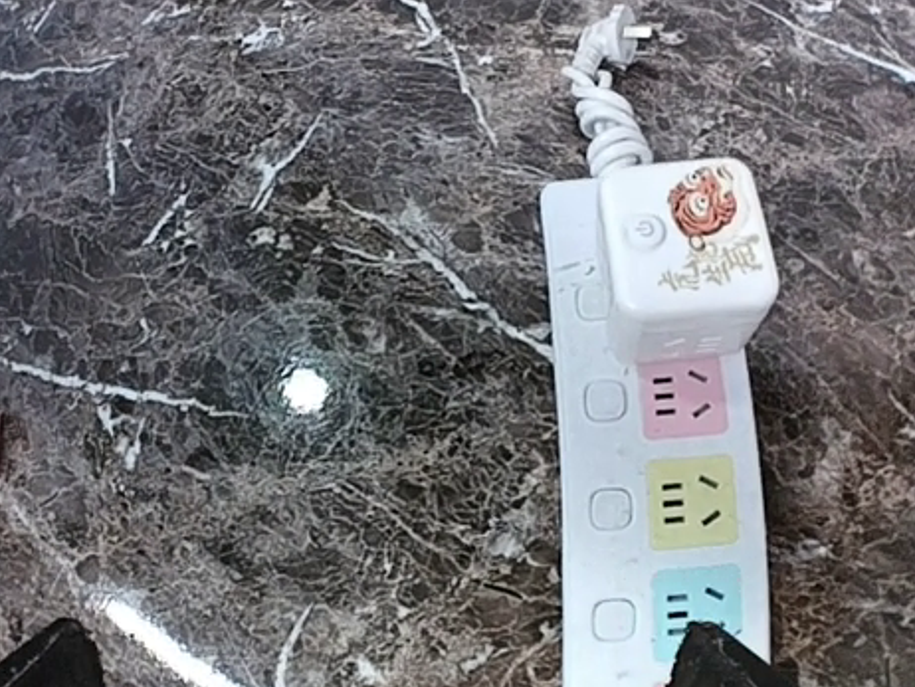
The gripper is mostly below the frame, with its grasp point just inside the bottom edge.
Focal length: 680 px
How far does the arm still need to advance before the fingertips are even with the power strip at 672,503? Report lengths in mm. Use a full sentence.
Depth-wise, along the approach, the power strip at 672,503 lies in front of the fingers by 119 millimetres.
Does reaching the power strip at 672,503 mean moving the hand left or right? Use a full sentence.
In this image, the power strip at 672,503 sits on the gripper's right.
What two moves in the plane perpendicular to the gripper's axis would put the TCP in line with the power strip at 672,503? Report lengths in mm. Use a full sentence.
To line the gripper up with the power strip at 672,503 in its own frame, it should move 105 millimetres right and 72 millimetres down.
